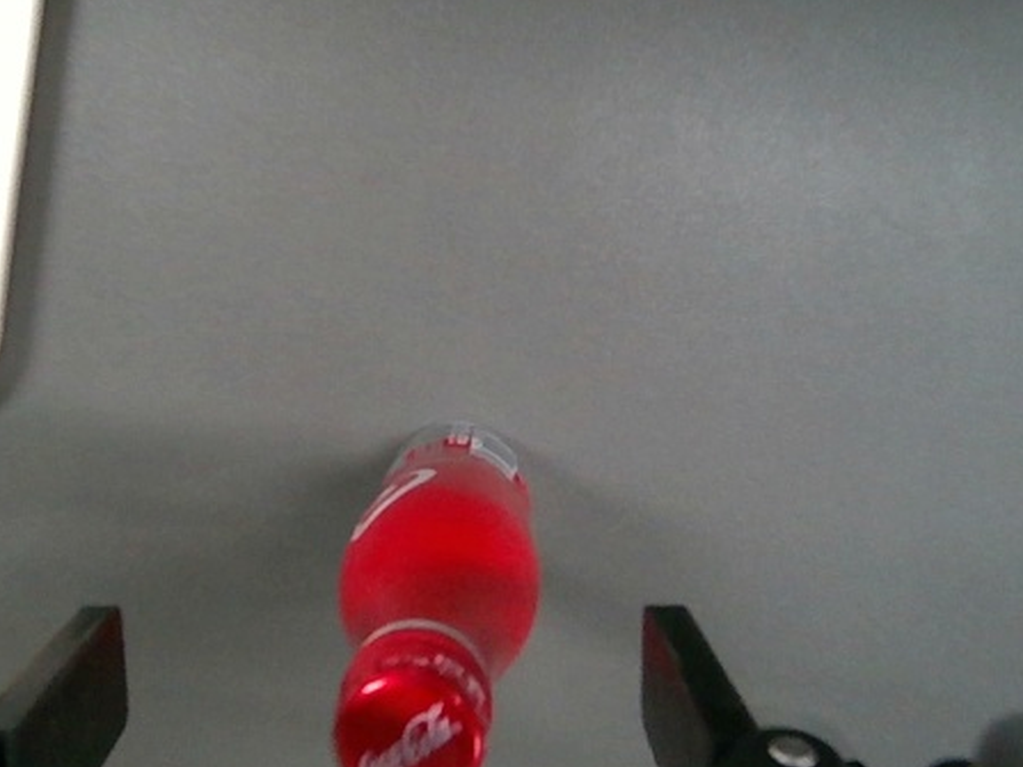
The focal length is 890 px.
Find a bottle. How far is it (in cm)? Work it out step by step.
Location: (442, 571)
Endpoints: (341, 613), (535, 620)
Size in the image = √((535 - 341)² + (620 - 613)²) = 194 px
True size ≈ 4.6 cm
Distance = focal length · true size / size in the image = 890 · 4.6 / 194 = 21.1 cm
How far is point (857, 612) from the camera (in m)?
0.32
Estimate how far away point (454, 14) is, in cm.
32.1
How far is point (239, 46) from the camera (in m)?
0.33
